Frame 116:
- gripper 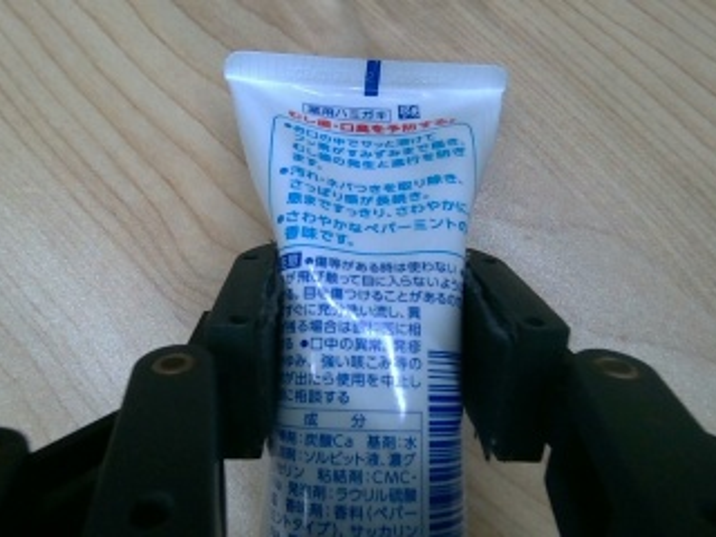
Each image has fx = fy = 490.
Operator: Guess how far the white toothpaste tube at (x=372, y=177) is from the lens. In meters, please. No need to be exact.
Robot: 0.09 meters
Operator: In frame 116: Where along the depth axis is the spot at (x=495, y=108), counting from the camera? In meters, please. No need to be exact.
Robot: 0.10 meters
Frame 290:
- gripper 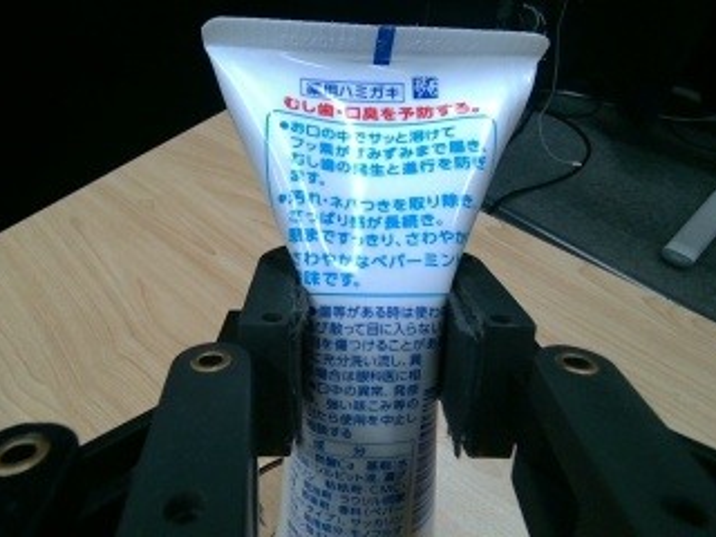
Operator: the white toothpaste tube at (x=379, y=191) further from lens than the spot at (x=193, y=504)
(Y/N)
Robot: Y
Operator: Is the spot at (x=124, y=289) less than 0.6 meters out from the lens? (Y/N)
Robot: Y
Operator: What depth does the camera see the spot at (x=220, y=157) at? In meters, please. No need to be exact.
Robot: 0.48 meters
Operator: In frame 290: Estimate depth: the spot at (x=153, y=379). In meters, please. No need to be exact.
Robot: 0.31 meters
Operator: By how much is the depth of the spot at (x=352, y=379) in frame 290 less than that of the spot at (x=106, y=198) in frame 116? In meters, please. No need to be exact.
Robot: 0.03 meters
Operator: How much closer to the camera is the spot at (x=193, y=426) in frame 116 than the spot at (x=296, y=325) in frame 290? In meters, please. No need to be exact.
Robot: 0.02 meters
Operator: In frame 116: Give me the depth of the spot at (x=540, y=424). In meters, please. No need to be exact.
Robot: 0.08 meters
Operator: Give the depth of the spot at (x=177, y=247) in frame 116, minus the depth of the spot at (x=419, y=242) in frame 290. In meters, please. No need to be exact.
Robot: 0.03 meters
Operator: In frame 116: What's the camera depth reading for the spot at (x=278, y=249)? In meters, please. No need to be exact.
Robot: 0.09 meters
